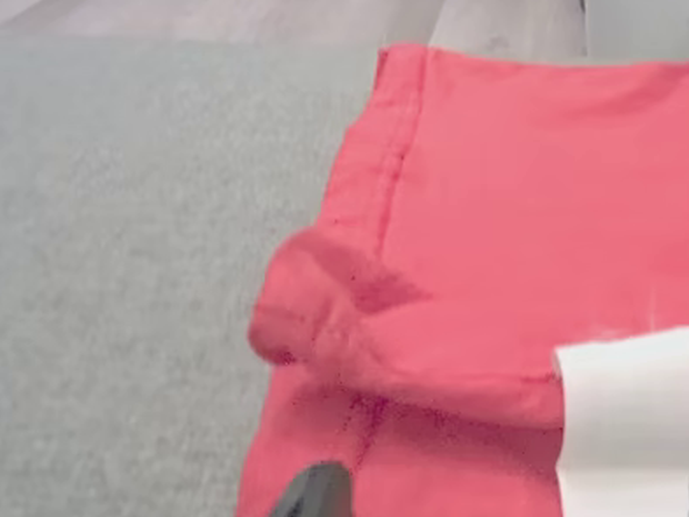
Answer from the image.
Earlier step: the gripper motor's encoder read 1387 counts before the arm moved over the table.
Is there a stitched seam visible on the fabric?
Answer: Yes, a stitched seam runs near the edge of the fabric.
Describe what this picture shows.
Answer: A pinkish-red piece of cloth lies on a grey textured surface, with a white object at the right and a dark tip at the bottom edge.
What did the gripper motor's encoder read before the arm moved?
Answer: The encoder read 1387 counts.
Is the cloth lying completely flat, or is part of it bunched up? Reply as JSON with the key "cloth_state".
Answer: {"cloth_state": "partly bunched up"}
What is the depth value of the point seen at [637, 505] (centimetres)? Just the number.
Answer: 12.9
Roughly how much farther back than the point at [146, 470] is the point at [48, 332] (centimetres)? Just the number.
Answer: 3.9
